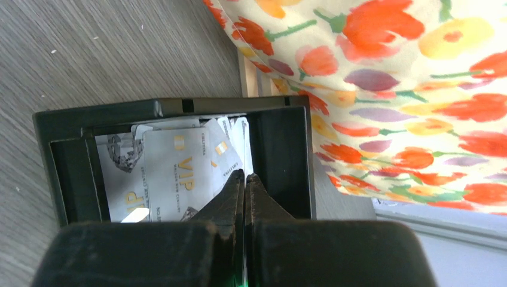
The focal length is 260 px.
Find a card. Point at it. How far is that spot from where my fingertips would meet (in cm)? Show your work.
Where the fingertips would meet: at (245, 178), depth ≈ 14.9 cm
Card: at (178, 150), depth ≈ 19.6 cm
Forward = object depth - fingertip depth = 19.6 - 14.9 = 4.7 cm
Right of the fingertips ≈ -5.1 cm
Down from the fingertips ≈ -1.5 cm
Total distance = sqrt(forward^2 + right^2 + down^2) = sqrt(4.7^2 + (-5.1)^2 + (-1.5)^2) = 7.1 cm
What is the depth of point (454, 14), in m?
0.118
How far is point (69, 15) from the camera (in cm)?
15.9
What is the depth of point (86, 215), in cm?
13.6
